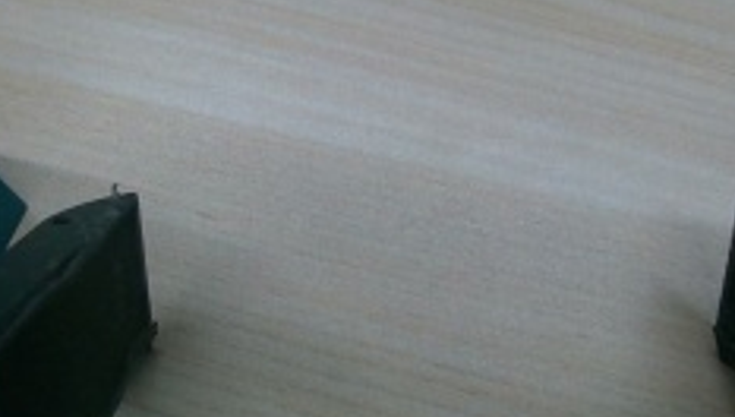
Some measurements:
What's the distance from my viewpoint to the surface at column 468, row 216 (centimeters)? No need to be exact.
In this image, the depth of the surface at column 468, row 216 is roughly 11 cm.
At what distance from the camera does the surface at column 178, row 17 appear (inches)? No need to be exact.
Seen from the camera, the surface at column 178, row 17 lies at a depth of 5 in.
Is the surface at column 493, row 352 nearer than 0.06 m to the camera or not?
no
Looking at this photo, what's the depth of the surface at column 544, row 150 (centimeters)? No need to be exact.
The z-distance from the camera to the surface at column 544, row 150 is 12 cm.
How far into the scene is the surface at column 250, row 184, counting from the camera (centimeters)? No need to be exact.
The distance from the camera to the surface at column 250, row 184 is 11 cm.
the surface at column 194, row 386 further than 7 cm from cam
yes
